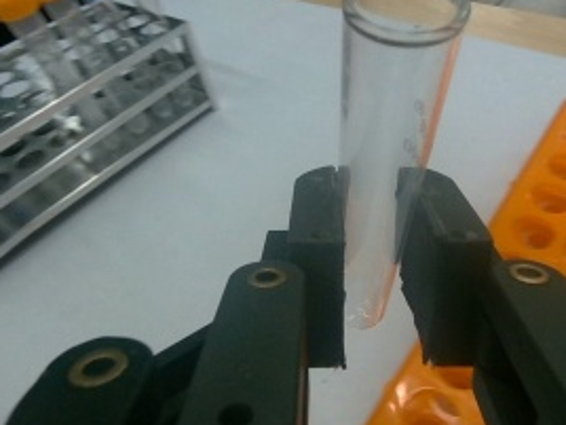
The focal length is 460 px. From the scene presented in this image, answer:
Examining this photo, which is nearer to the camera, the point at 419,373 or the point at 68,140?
the point at 419,373

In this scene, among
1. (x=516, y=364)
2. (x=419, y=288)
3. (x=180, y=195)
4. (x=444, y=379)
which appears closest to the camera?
(x=516, y=364)

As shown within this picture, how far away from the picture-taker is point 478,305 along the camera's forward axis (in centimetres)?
7.6

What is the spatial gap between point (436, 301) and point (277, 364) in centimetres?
3.5

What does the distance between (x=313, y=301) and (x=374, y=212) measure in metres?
0.019

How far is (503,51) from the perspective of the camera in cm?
35.4

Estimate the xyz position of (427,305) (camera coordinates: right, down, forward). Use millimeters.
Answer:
(26, 17, 81)

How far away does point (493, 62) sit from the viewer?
1.137ft

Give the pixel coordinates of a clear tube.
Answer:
(395,117)

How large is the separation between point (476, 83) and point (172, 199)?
0.237 m

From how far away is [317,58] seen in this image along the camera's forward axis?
15.80 inches

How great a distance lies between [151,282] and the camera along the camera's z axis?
0.273 metres

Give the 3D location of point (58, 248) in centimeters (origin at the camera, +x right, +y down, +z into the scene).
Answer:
(-14.0, 2.3, 30.7)

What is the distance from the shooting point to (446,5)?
0.064 m

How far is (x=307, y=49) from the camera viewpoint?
0.414m

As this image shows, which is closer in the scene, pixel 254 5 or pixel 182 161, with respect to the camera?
pixel 182 161

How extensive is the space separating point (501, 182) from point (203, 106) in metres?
0.228

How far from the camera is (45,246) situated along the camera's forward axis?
1.019 feet
